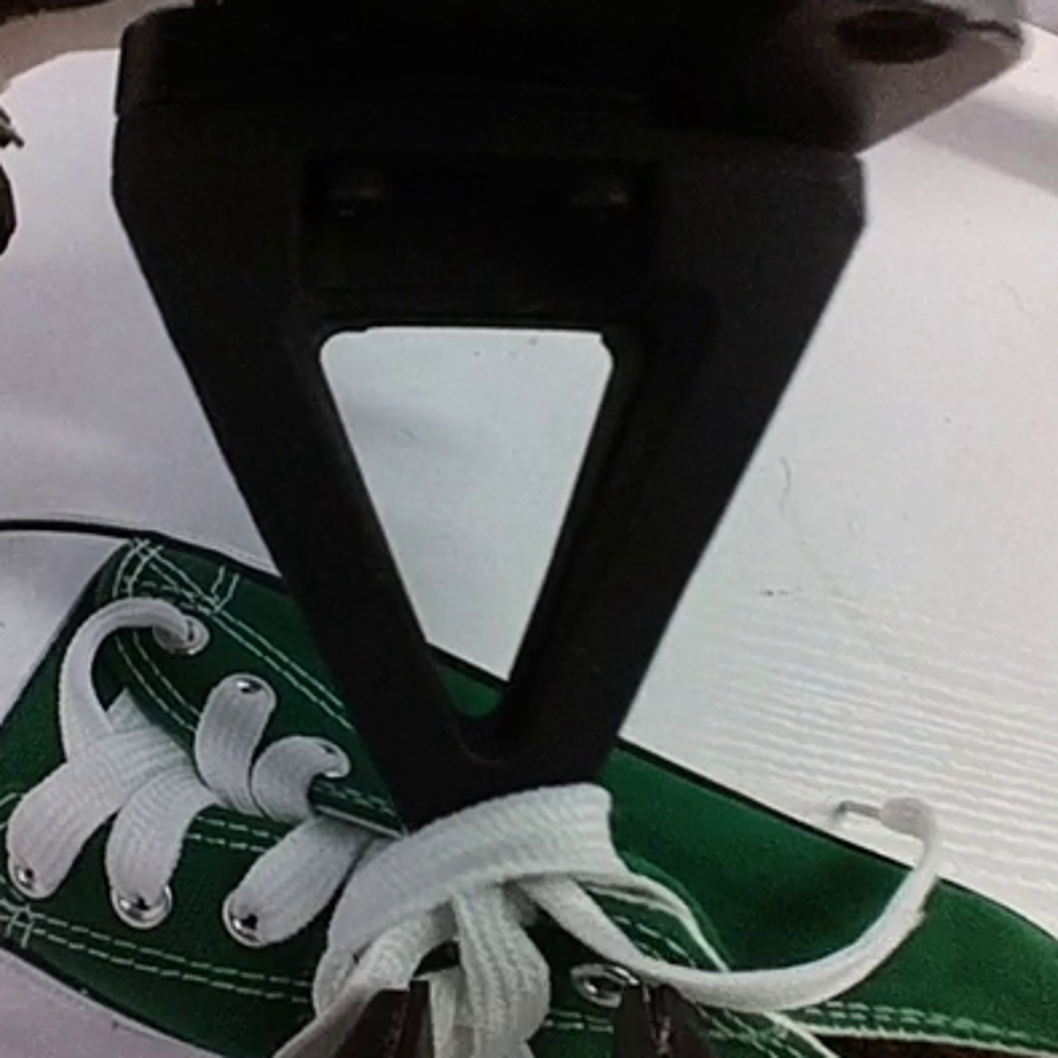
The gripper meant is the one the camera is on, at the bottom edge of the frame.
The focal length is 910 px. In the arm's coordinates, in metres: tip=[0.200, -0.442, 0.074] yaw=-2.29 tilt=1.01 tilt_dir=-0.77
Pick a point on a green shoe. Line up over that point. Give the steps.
Green shoe: pixel (170, 828)
Going straight down, the gripper lands at: (538, 1017)
Offset right in the picture ≈ -0.050 m
Offset up in the picture ≈ 0.024 m
Picture right, in the arm's axes = (cos(yaw), sin(yaw)) = (cos(-2.29), sin(-2.29)) = (-0.659, -0.752)
Picture up, in the arm's axes = (-sin(yaw), cos(yaw)) = (0.752, -0.659)
Move = offset right × picture right + offset up × picture up = -0.050 × (-0.659, -0.752) + 0.024 × (0.752, -0.659) = (0.051, 0.022) m
New position = tip + move = (0.200, -0.442) + (0.051, 0.022) = (0.251, -0.420) m
Length of the move = √(0.051² + 0.022²) = 0.056 m
Lined up already (within 0.02 m)? 0.056 ≥ 0.02, so no
